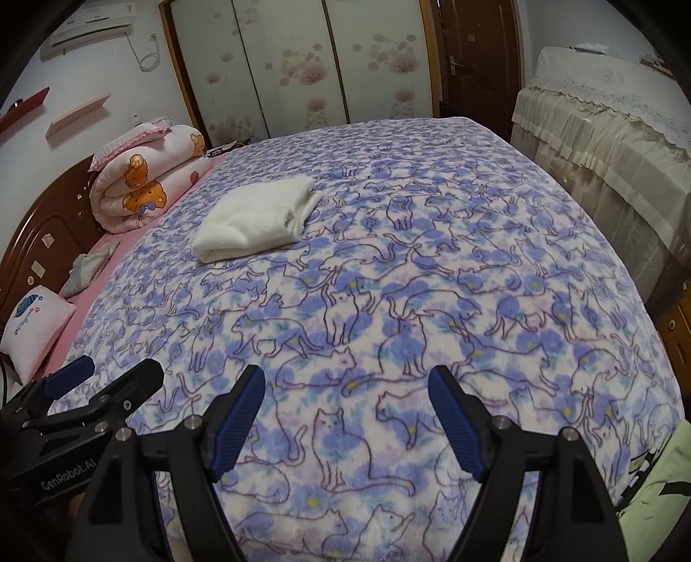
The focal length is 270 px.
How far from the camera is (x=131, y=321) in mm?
484

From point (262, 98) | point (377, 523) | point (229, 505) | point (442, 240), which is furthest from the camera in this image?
point (262, 98)

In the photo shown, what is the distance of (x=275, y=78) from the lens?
153.8cm

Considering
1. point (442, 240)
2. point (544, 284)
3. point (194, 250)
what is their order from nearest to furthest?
point (544, 284), point (442, 240), point (194, 250)

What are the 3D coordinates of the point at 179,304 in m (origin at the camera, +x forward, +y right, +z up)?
(0.497, -0.365, -0.015)

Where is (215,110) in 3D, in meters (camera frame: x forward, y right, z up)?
(1.744, -1.195, 1.711)

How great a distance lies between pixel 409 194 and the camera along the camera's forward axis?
1.962 feet

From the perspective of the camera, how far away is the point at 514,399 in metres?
0.267

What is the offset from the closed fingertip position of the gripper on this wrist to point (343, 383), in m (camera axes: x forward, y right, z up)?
(0.196, -0.004, -0.072)

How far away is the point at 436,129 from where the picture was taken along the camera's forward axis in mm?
1000

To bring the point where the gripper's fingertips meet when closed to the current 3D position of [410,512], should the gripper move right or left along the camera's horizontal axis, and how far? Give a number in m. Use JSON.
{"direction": "right", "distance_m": 0.068}

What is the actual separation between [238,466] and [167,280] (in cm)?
50.6

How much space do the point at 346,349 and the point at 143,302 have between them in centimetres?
53.4

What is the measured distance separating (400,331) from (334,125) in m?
2.109

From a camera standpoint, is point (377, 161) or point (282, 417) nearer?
point (282, 417)

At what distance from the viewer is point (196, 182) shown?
1.185 m

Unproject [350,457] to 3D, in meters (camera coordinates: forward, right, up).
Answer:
(0.263, 0.005, -0.181)

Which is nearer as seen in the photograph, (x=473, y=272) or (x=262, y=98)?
(x=473, y=272)

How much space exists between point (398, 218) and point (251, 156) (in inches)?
41.85

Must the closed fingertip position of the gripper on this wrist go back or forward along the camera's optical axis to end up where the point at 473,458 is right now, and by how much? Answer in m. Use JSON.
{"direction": "back", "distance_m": 0.058}

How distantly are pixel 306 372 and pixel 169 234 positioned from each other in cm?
75.9

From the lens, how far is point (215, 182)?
1033 millimetres

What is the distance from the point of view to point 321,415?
303 mm

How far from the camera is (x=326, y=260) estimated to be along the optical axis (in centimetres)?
49.2

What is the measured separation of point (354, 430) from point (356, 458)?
0.112 feet

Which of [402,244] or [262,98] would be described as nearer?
[402,244]

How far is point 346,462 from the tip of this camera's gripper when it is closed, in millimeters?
199
